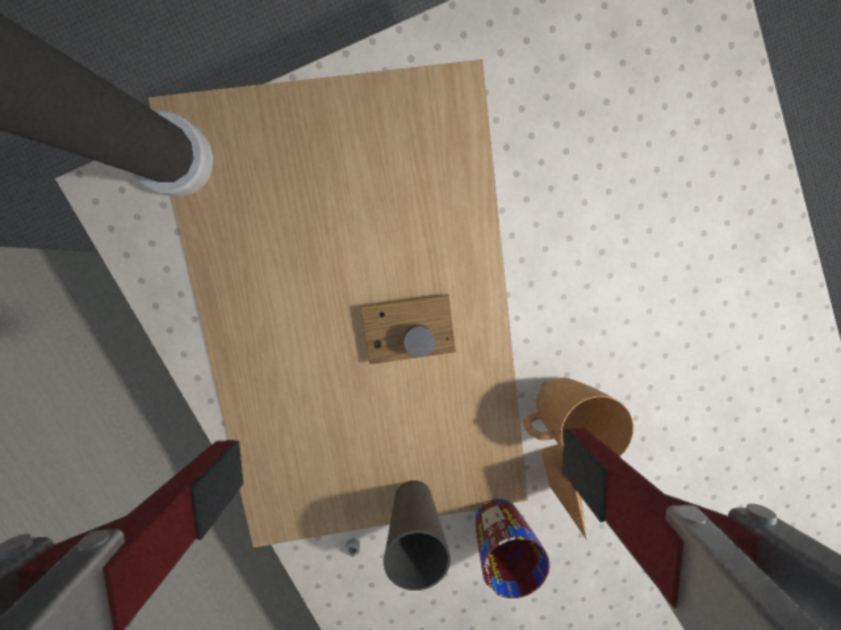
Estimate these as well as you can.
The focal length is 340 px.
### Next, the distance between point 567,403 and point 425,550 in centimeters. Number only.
25

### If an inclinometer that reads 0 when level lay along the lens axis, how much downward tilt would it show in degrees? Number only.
82

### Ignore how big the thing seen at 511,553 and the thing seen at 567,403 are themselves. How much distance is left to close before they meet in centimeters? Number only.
11

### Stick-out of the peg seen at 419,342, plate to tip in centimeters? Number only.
2

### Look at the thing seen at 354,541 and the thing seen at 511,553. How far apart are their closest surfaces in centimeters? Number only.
17

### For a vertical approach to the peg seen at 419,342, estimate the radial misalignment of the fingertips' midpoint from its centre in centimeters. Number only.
3

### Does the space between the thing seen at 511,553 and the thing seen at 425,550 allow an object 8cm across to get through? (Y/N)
N

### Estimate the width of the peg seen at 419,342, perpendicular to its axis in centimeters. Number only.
4

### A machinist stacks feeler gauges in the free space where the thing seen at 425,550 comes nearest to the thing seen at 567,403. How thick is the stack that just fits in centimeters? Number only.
15

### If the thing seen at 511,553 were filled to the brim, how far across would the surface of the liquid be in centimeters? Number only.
8

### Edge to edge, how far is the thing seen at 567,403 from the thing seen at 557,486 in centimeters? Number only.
2

